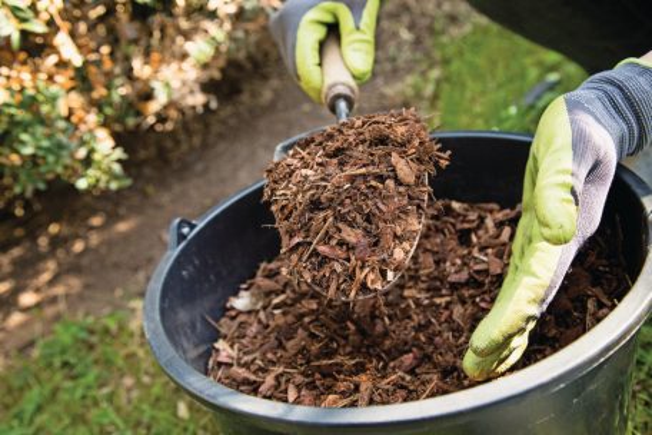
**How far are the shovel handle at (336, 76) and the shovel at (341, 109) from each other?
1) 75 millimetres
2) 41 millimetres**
2) 41 millimetres

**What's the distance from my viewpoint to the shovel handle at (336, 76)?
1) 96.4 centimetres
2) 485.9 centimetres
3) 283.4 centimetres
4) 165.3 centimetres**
1) 96.4 centimetres

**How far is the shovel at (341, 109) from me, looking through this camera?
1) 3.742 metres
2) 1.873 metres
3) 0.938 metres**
3) 0.938 metres

